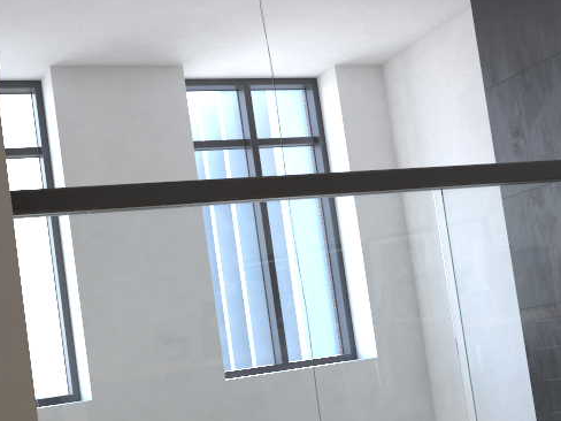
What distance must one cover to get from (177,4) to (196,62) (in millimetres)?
1282

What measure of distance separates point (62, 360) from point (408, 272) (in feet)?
2.73

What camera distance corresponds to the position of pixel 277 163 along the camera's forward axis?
8.55m

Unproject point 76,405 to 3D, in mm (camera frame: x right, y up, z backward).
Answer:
(-407, -389, -2030)

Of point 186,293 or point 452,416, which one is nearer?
point 186,293

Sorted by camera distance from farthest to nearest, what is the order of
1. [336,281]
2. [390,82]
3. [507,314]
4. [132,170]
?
[390,82] → [132,170] → [507,314] → [336,281]

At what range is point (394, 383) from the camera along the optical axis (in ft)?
7.62

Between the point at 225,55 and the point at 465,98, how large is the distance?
5.95ft

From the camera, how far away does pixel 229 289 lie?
221cm

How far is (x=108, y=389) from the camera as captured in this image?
6.77ft

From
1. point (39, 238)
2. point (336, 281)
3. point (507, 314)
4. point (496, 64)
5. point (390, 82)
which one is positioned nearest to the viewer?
point (39, 238)

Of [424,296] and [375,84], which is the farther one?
[375,84]

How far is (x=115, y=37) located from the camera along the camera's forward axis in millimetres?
7042

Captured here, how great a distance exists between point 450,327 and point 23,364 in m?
1.01

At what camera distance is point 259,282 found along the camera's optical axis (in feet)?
7.34

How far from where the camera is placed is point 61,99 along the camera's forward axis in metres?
7.44

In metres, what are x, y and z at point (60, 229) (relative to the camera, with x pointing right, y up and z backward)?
(-0.44, -0.04, -2.09)

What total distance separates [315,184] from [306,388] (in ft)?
1.50

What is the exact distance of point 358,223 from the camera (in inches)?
93.0

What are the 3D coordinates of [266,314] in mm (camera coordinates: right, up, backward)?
(-31, -228, -2228)

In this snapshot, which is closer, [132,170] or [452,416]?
[452,416]

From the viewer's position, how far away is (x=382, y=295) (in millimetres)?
2353

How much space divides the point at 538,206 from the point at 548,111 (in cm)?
379
